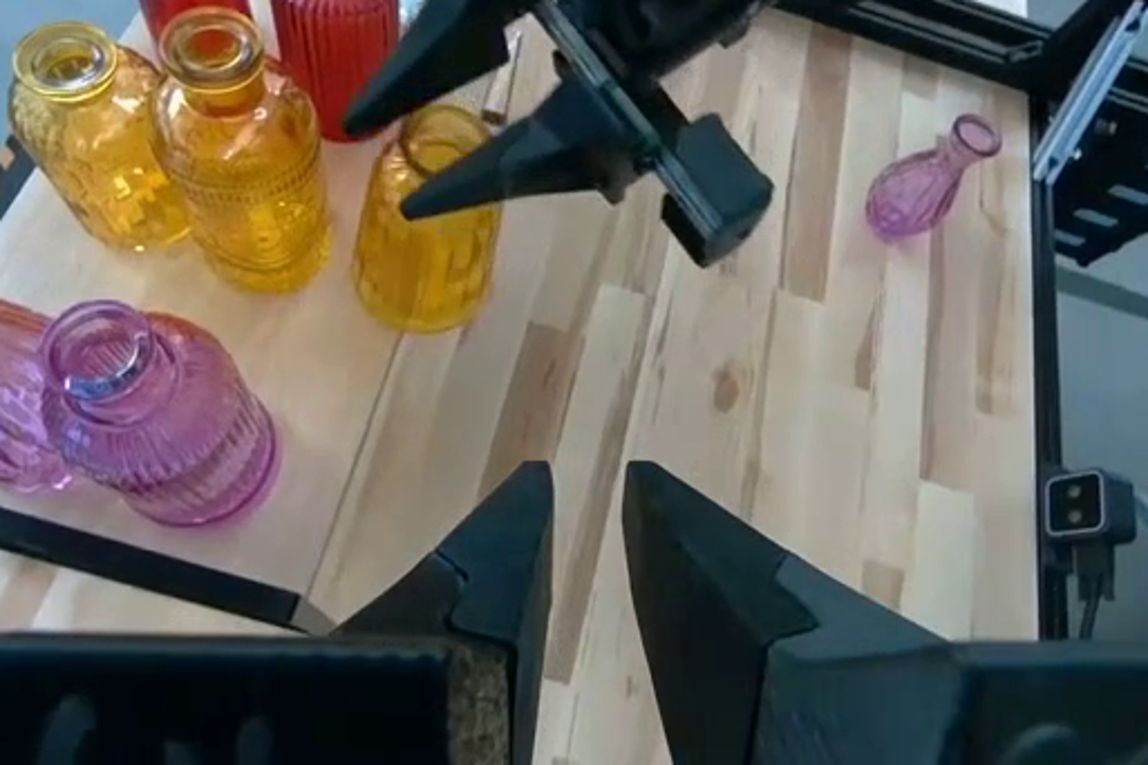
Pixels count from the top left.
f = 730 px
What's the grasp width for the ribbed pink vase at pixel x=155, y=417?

2.2 inches.

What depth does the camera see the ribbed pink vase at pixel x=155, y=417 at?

8.7 inches.

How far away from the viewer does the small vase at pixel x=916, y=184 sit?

22.1 inches.

